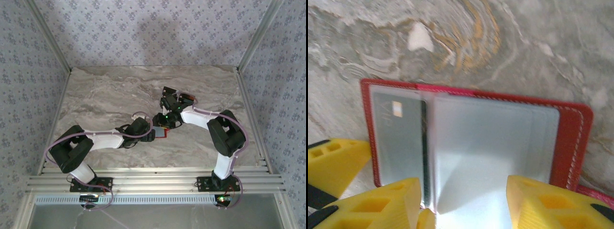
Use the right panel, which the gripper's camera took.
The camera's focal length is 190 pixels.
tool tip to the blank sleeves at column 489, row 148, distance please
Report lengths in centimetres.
Around 2.8cm
